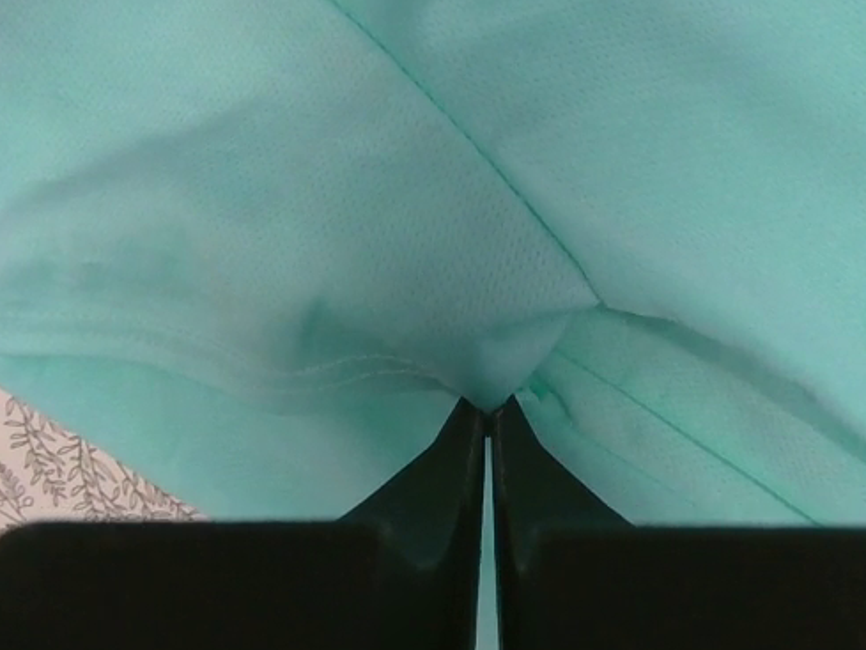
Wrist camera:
Q: Should the jaws be shifted right to match up with the teal cloth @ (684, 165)?
A: Yes
Q: Teleop check — nudging the hand 10 millimeters forward, would it still be short of the teal cloth?
A: Yes
